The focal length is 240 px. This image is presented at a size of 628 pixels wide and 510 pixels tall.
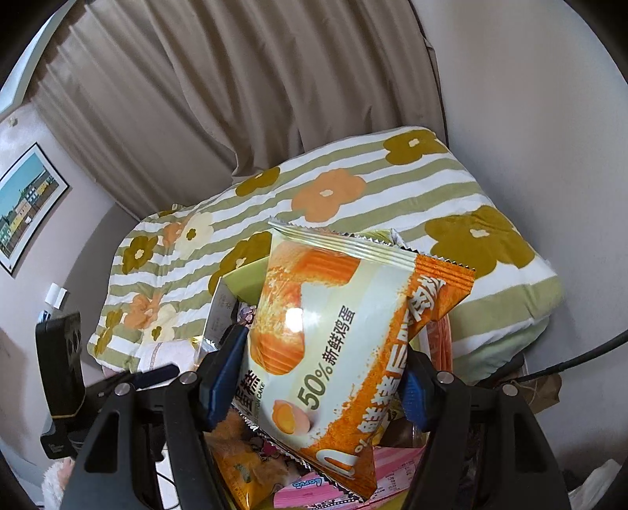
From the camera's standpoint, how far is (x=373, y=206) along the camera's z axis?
738 mm

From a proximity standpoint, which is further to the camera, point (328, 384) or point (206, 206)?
point (206, 206)

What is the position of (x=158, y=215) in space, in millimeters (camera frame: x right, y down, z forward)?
(-1113, -364, 1412)

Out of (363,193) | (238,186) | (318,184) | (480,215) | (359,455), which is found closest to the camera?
(359,455)

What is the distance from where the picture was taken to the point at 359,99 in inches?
39.75

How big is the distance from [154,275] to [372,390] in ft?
4.340

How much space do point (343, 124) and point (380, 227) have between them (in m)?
0.770

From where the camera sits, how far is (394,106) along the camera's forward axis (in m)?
1.015

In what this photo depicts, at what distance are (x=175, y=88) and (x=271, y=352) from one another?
1447mm

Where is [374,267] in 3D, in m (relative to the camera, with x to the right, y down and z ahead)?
(0.020, 0.000, 0.083)

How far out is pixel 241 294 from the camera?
330mm

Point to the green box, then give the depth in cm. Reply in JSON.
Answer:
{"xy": [247, 278], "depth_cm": 32.3}

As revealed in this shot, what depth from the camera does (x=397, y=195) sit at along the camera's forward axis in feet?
2.359

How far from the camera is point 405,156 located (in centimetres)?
81.5

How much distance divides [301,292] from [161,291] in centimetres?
116.7

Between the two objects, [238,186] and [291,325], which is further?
[238,186]

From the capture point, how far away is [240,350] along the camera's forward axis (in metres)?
0.091

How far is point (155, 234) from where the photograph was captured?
4.134ft
